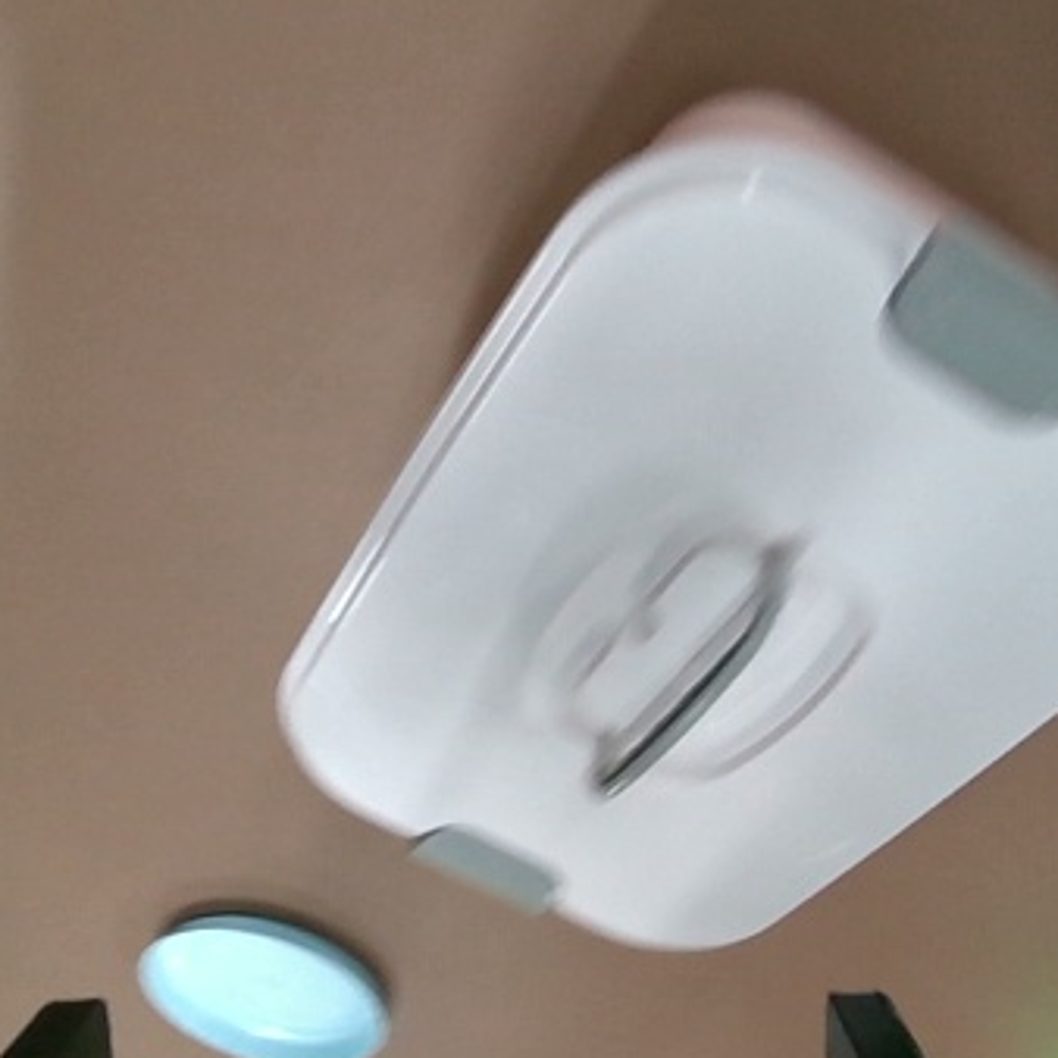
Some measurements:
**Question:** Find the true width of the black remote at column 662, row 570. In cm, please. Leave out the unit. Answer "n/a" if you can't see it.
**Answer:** n/a

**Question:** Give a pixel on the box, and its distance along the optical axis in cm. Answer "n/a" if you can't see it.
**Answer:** column 793, row 449, 37.4cm

